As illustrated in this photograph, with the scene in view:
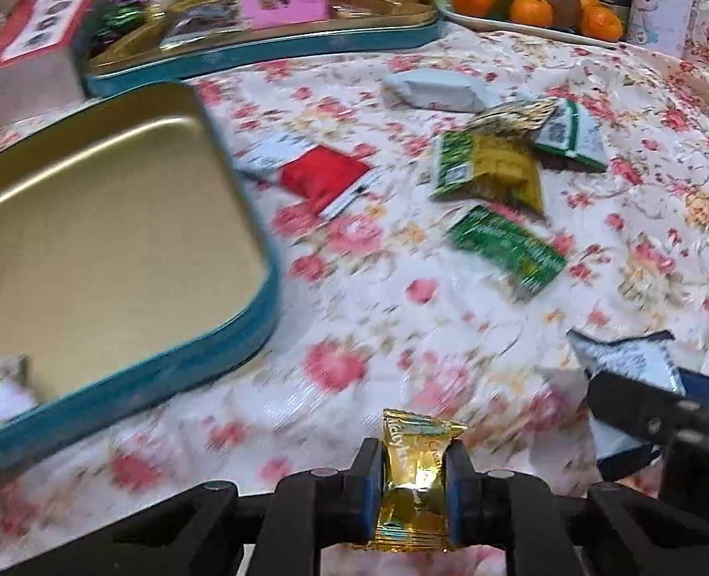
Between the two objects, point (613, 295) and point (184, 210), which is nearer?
point (613, 295)

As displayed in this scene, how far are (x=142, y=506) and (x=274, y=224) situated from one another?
0.154 meters

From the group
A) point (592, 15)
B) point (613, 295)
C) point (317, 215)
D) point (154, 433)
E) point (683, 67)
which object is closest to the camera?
point (154, 433)

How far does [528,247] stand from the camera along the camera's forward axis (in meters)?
0.231

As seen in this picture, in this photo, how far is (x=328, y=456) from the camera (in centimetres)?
18.7

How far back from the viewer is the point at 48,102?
0.339 m

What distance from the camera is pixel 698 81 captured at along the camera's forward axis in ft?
1.119

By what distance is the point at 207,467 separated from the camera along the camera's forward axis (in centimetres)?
18.6

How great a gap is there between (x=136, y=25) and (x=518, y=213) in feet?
1.133

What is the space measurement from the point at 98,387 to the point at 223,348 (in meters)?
0.054

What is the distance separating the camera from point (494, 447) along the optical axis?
191 millimetres

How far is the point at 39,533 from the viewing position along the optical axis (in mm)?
168

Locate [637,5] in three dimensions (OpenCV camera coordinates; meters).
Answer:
(0.275, -0.303, 0.382)

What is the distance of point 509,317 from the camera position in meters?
0.223

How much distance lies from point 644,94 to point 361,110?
0.240 m

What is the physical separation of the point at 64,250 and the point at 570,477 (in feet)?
0.958

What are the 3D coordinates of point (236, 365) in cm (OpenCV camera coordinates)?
(-5.1, 3.2, 20.4)

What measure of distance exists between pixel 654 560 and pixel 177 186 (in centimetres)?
28.7

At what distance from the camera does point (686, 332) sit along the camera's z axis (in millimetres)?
210

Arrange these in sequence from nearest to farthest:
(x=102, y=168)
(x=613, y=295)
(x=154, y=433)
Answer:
1. (x=154, y=433)
2. (x=613, y=295)
3. (x=102, y=168)

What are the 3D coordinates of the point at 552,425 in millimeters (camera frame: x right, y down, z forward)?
(85, 59, 194)

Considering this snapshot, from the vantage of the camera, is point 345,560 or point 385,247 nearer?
point 345,560

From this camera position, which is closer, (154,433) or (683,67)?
(154,433)
